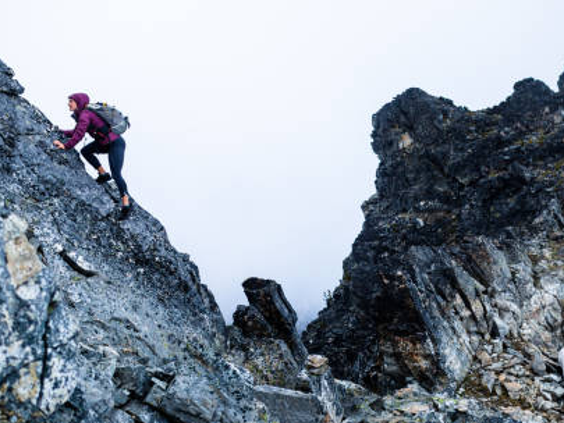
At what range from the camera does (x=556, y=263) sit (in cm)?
1898

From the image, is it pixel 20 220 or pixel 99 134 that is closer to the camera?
pixel 20 220

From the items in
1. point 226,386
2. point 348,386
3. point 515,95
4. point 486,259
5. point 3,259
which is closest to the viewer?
point 3,259

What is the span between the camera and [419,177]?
4518 centimetres

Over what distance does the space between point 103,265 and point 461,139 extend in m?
42.1

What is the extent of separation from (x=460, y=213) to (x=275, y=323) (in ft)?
91.4

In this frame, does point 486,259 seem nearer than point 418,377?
No

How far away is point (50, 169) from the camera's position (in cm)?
1095

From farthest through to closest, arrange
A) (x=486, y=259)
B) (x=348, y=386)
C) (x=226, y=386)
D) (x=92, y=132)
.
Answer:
(x=486, y=259) > (x=348, y=386) > (x=92, y=132) > (x=226, y=386)

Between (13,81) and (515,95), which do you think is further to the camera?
(515,95)

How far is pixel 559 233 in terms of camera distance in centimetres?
2119

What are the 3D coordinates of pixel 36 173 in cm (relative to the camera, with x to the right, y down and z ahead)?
(-626, -96, 1066)

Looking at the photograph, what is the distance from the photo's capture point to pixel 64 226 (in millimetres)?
10101

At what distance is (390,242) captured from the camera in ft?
126

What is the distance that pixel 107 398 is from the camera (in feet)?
19.1

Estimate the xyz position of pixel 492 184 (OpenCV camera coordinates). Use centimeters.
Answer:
(1880, -239, 3347)

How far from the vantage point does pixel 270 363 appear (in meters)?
12.1

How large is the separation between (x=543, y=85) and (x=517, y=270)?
32.8 metres

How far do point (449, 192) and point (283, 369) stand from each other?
113 feet

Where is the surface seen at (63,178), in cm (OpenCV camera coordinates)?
(-578, -85, 1097)

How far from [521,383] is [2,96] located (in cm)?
1905

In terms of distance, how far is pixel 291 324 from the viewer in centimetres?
1438

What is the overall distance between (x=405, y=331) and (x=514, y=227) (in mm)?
12634
